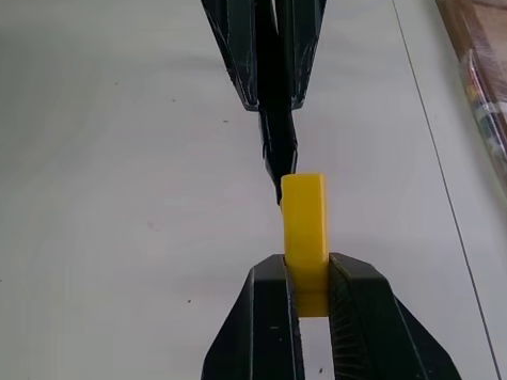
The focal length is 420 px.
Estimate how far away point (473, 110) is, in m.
0.34
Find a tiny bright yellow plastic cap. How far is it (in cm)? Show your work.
Pixel: (301, 230)
Opposite edges: (303, 174), (308, 316)
Size in the image = √((308 - 303)² + (316 - 174)²) = 142 px
Real size ≈ 3.2 cm
Depth = focal length · real size / size in the image = 420 · 3.2 / 142 = 9.5 cm
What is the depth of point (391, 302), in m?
0.07
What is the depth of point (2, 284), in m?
0.20
